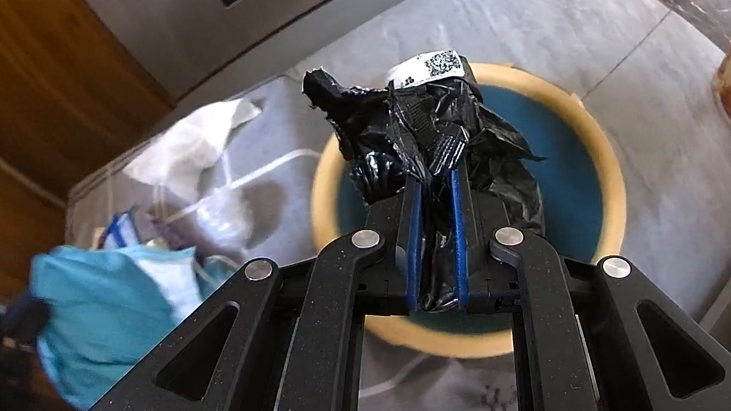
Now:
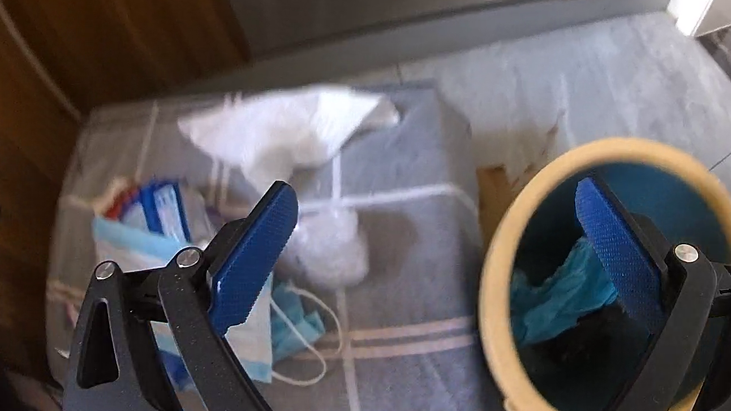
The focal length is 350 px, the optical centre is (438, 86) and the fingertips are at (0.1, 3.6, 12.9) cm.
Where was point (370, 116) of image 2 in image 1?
[236, 115]
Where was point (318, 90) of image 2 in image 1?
[201, 108]
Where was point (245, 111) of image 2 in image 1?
[161, 141]
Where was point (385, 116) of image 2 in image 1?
[249, 111]
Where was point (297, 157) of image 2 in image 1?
[197, 162]
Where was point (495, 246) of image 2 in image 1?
[312, 200]
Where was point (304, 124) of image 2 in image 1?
[198, 136]
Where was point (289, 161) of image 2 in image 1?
[192, 166]
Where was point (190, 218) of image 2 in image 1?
[141, 229]
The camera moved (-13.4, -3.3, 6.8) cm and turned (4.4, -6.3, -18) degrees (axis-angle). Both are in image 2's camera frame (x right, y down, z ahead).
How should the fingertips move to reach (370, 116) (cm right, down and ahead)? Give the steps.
Same point in image 1: (236, 115)
Lens distortion: too large to triangulate
Estimated depth ≈ 31.6 cm
Right of the camera = (x - centre x) * depth / focal length = (370 - 438) * 31.6 / 350 = -6.1 cm
Down from the camera = (y - centre y) * depth / focal length = (116 - 86) * 31.6 / 350 = 2.7 cm
From the fingertips = (right, down, depth) - fingertips = (-6.1, 2.7, 31.6) - (0.1, 3.6, 12.9) = (-6.2, -0.9, 18.7) cm
Between the fingers? no
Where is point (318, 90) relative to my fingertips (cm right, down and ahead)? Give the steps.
Same point in image 1: (201, 108)
Lens distortion: too large to triangulate
Estimated depth ≈ 31.5 cm
Right of the camera ≈ -11.2 cm
Down from the camera ≈ 0.4 cm
From the fingertips = (right, down, depth) - fingertips = (-11.2, 0.4, 31.5) - (0.1, 3.6, 12.9) = (-11.3, -3.2, 18.6) cm
Between the fingers? no
